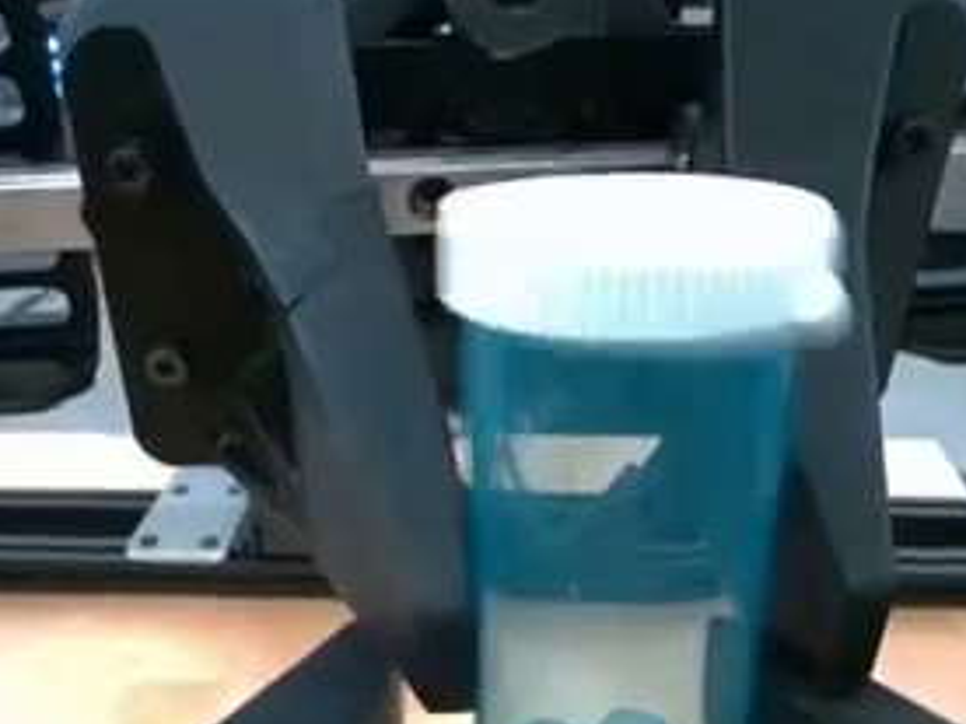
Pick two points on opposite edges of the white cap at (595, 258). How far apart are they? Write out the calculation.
Real size ~ 2.7 cm
Endpoints: (439, 258), (841, 258)
Apparent size = 841 - 439 = 402 px
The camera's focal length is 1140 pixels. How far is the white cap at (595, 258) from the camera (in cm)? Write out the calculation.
Distance from the camera = focal length * real size / apparent size = 1140 * 2.7 / 402 = 7.7 cm
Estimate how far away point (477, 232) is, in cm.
7.7
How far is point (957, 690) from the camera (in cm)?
48.0
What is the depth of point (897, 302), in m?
0.137
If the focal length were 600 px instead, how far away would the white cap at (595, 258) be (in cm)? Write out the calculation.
Distance from the camera = focal length * real size / apparent size = 600 * 2.7 / 402 = 4.0 cm
